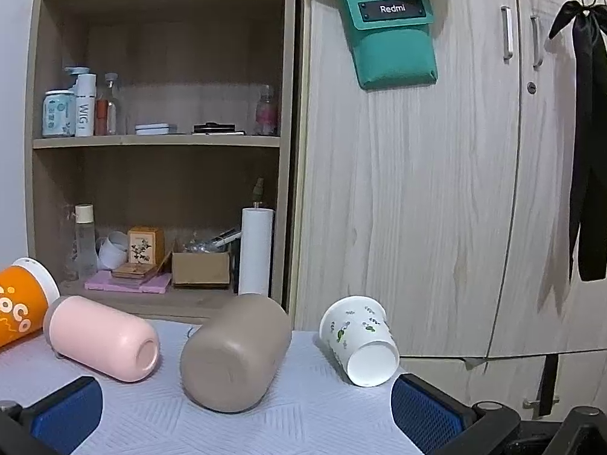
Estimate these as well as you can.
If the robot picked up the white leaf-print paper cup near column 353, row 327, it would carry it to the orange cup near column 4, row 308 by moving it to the left in the frame.
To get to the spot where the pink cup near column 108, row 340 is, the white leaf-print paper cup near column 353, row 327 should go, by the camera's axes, 22.6 cm to the left, 0.8 cm down and 3.8 cm back.
